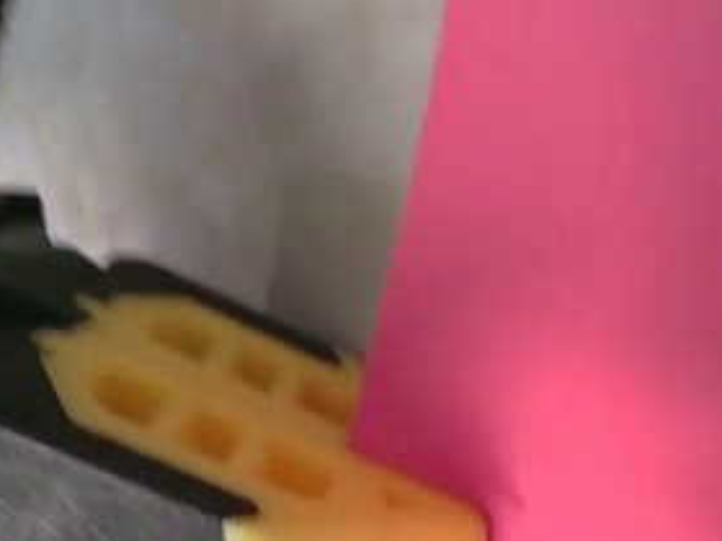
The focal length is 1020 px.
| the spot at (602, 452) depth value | 4.8 in |
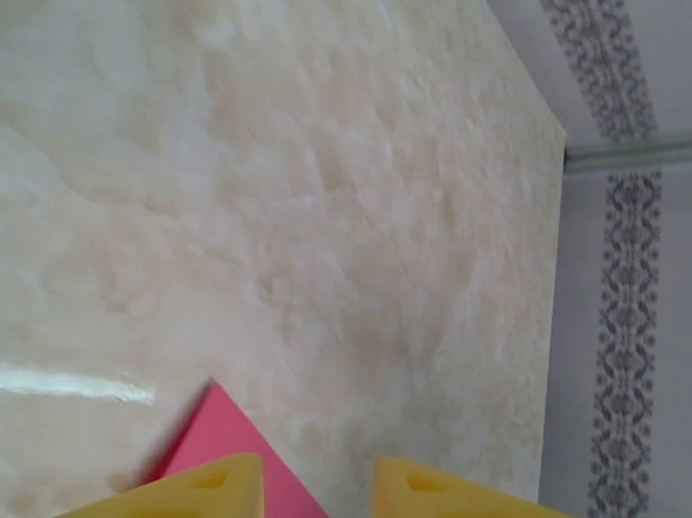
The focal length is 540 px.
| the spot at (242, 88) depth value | 10.6 in |
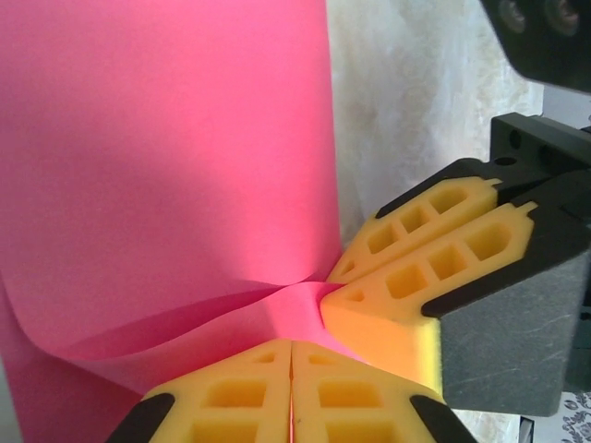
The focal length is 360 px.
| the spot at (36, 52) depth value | 2.4 in |
